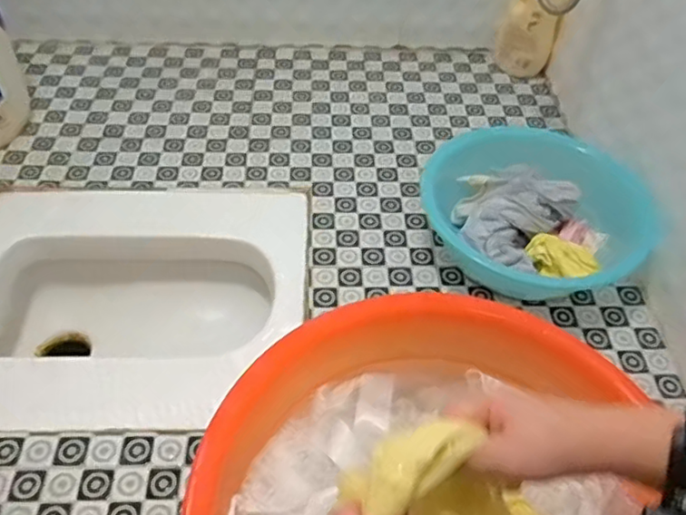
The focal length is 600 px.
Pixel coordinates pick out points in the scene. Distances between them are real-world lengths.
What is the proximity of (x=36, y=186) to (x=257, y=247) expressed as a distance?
1.256 feet

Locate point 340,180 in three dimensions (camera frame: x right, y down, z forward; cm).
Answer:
(-0.4, -12.9, 101.6)

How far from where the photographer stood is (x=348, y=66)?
3.965 feet

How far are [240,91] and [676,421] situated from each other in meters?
0.96

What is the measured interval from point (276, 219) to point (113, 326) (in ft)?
1.06

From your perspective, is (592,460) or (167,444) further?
(167,444)

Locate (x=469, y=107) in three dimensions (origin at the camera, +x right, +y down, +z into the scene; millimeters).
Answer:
(239, -283, 1135)

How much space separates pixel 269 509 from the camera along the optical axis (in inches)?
22.97

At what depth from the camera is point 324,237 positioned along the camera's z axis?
93.2 centimetres

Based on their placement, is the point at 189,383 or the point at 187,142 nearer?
the point at 189,383

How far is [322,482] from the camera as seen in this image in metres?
0.61

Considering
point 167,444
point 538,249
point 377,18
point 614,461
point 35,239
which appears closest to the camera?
point 614,461

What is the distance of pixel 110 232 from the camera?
3.067 feet

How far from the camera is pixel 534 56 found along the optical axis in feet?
3.69

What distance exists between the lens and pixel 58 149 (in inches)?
40.62

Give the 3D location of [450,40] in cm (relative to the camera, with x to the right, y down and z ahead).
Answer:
(21.4, -43.3, 119.9)

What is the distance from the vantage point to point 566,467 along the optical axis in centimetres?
39.5

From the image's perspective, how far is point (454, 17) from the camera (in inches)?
45.70

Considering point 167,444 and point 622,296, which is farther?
point 622,296

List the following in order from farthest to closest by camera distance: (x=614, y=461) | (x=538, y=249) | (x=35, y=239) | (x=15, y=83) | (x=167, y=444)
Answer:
(x=15, y=83)
(x=35, y=239)
(x=538, y=249)
(x=167, y=444)
(x=614, y=461)

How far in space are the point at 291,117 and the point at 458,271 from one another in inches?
17.48

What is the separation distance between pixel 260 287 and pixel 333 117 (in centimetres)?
36.3

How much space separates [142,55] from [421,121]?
571 millimetres
